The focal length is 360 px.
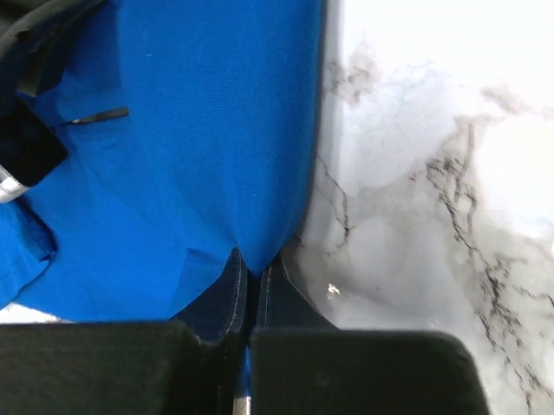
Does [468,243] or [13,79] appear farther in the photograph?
[13,79]

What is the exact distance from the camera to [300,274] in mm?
149

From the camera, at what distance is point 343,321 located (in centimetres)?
14.5

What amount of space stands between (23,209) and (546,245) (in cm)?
26.5

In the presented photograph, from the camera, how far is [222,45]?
0.123m

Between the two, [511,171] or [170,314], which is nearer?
[511,171]

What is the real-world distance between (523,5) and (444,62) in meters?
0.021

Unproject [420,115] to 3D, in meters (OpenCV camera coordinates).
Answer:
(0.043, -0.028, 0.109)

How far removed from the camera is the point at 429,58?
104 millimetres

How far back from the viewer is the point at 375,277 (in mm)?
132

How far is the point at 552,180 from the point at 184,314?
0.103m

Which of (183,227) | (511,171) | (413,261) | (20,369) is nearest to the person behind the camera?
(20,369)

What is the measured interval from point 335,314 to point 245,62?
102 mm

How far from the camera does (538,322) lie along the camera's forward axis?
0.109 meters

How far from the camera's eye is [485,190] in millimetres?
106

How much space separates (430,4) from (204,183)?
9.7 cm

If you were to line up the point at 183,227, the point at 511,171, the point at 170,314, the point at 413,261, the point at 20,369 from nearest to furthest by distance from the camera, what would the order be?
the point at 20,369, the point at 511,171, the point at 413,261, the point at 183,227, the point at 170,314

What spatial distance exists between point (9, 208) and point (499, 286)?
0.262m

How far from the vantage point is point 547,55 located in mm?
91

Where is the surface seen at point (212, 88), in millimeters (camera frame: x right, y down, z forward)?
(-23, -43, 130)

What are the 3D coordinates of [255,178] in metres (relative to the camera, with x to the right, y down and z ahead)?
(-0.008, -0.010, 0.127)

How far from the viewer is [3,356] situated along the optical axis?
0.031 metres

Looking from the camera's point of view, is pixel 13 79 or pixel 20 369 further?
pixel 13 79
